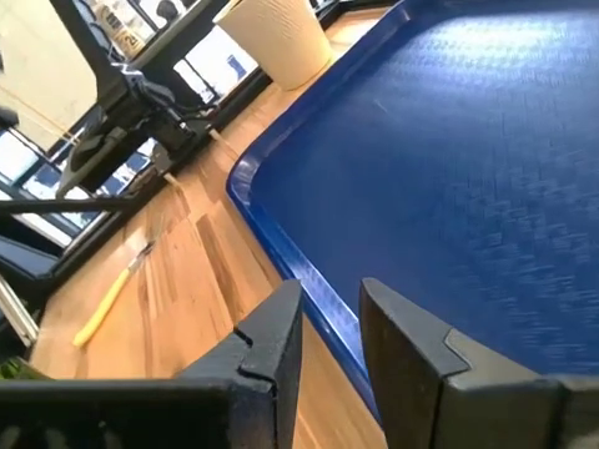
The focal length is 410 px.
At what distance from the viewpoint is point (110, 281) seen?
22.80 inches

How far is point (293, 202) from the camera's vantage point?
0.394m

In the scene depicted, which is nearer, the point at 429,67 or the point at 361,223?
the point at 361,223

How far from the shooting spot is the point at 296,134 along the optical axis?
1.609 ft

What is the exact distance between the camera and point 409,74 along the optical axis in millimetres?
415

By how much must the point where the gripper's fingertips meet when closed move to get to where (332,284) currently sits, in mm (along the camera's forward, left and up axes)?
(180, -14, -25)

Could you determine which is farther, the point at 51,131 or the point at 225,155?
the point at 51,131

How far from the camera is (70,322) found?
0.571 meters

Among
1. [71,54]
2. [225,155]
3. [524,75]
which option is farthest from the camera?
[71,54]

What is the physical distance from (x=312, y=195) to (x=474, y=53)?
0.196 metres

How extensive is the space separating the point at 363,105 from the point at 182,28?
2.470 feet

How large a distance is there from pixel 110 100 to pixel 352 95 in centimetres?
38.4

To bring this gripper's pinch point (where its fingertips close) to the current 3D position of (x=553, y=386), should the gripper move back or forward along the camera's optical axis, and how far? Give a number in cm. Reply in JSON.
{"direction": "back", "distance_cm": 7.0}

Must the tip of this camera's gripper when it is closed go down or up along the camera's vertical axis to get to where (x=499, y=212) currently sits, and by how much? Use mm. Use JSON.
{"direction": "up", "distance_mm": 26}

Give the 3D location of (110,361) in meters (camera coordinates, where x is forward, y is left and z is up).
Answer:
(0.426, 0.202, -0.146)

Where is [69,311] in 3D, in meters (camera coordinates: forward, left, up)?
(0.602, 0.347, -0.131)

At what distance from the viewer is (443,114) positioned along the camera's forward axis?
1.106ft

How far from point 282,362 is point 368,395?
149 mm

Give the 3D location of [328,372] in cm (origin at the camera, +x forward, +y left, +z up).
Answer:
(24.6, -1.8, -9.0)

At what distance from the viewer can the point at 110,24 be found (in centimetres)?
110.6

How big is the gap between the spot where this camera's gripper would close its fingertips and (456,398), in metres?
0.054

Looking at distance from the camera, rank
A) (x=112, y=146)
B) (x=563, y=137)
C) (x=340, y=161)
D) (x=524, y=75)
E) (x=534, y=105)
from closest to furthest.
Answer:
(x=563, y=137) < (x=534, y=105) < (x=524, y=75) < (x=340, y=161) < (x=112, y=146)

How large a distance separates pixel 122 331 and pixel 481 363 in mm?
462

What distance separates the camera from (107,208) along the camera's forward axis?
2.274 feet

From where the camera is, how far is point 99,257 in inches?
26.91

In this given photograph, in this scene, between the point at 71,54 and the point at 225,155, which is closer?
the point at 225,155
